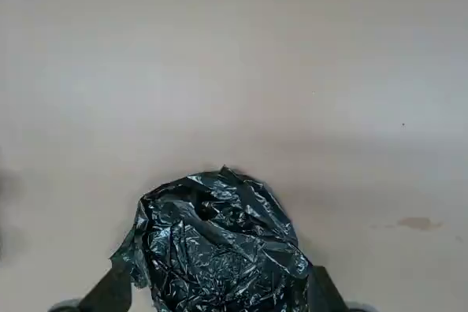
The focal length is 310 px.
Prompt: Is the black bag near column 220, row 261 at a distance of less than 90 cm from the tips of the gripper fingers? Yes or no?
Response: yes

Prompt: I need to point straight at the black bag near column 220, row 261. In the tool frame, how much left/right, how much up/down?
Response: left: 3.2 cm, down: 17.5 cm

